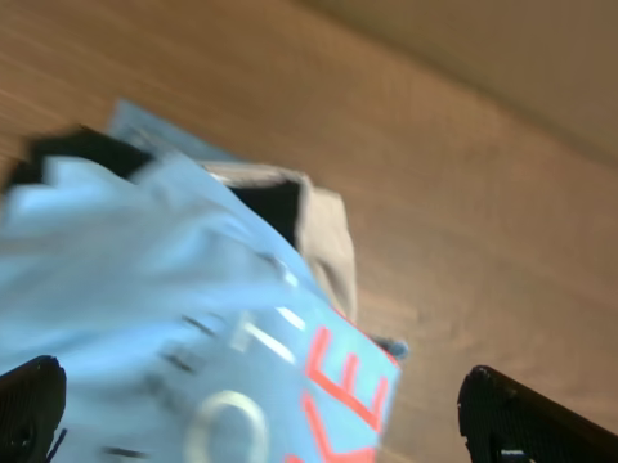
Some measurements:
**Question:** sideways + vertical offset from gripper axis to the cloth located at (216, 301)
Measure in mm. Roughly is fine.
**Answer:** Left 23 millimeters, then down 49 millimeters.

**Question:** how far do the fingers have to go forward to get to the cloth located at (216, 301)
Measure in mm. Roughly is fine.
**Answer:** About 99 millimeters.

